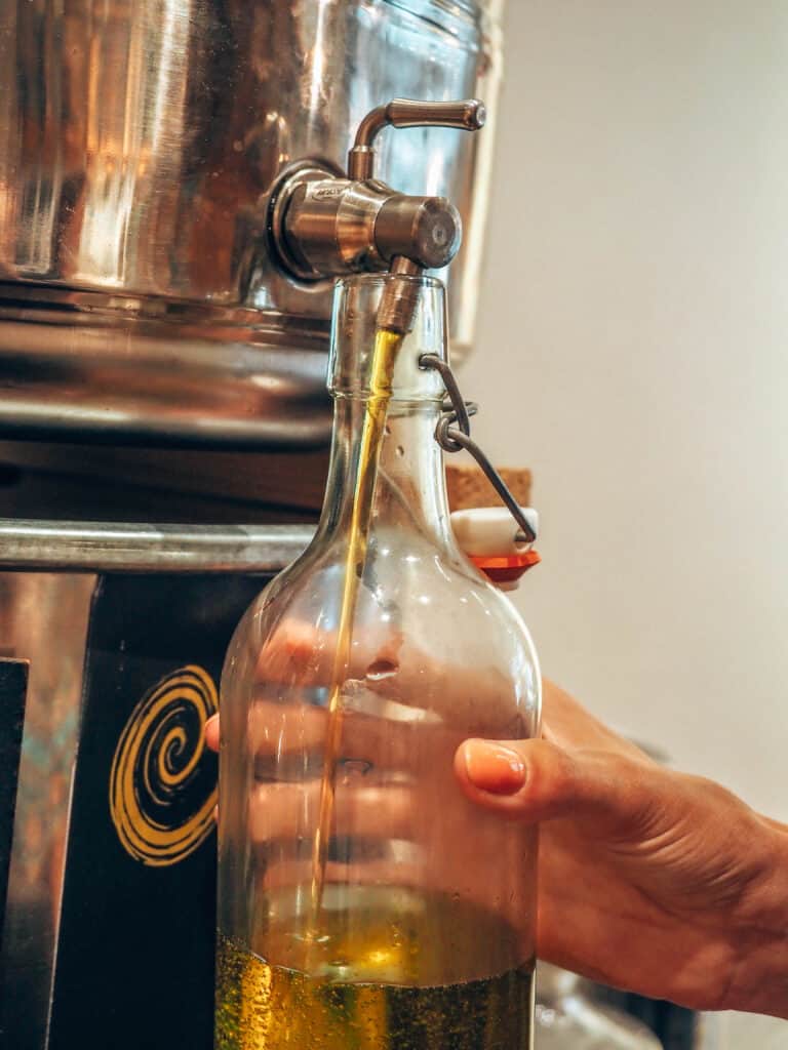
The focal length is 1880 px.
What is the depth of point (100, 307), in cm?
54.0
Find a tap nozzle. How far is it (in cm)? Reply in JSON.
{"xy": [367, 206], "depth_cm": 52.4}
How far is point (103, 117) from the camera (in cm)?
52.5
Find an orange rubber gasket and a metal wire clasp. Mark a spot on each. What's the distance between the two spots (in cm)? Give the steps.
Orange rubber gasket: at (506, 565), depth ≈ 55.2 cm
Metal wire clasp: at (463, 438), depth ≈ 47.7 cm
Offset in the image plane ≈ 3.7 cm
Depth offset = 55.2 - 47.7 = 7.5 cm
Distance = √(offset in the image plane² + depth offset²) = √(3.7² + 7.5²) = 8.4 cm
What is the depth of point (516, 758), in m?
0.460
